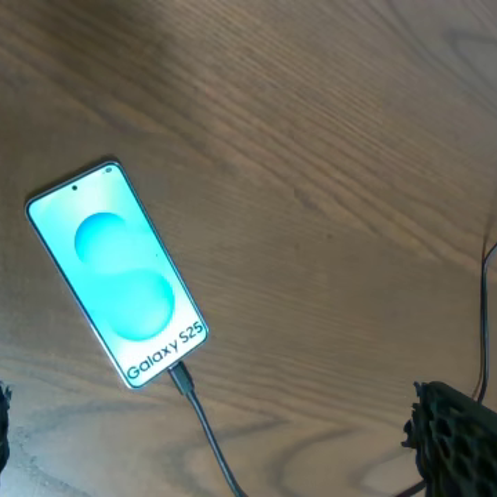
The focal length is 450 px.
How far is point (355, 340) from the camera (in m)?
0.41
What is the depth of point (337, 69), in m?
0.41
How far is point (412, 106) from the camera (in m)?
0.46
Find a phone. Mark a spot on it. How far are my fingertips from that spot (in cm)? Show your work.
Where the fingertips would meet: pixel (205, 408), depth ≈ 9.5 cm
Phone: pixel (87, 216), depth ≈ 29.3 cm
Forward = object depth - fingertip depth = 29.3 - 9.5 = 19.8 cm
Right of the fingertips ≈ -7.9 cm
Down from the fingertips ≈ -5.5 cm
Total distance = √(forward² + right² + down²) = √(19.8² + (-7.9)² + (-5.5)²) = 22.0 cm
